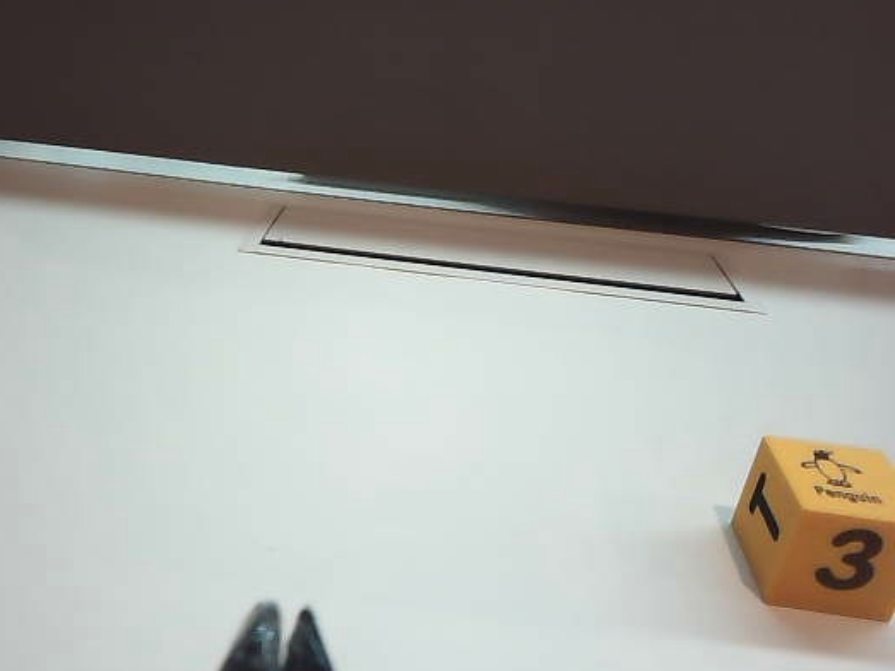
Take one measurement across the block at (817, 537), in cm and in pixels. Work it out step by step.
True span ≈ 7.0 cm
Edges: (807, 608), (831, 443)
Apparent span = √((831 - 807)² + (608 - 443)²) = 167 px
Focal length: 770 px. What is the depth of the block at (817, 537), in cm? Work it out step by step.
Distance = focal length · true span / apparent span = 770 · 7.0 / 167 = 32.3 cm
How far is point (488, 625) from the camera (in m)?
0.303
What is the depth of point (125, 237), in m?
0.628
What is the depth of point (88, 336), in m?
0.481
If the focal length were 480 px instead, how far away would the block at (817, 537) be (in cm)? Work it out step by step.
Distance = focal length · true span / apparent span = 480 · 7.0 / 167 = 20.1 cm
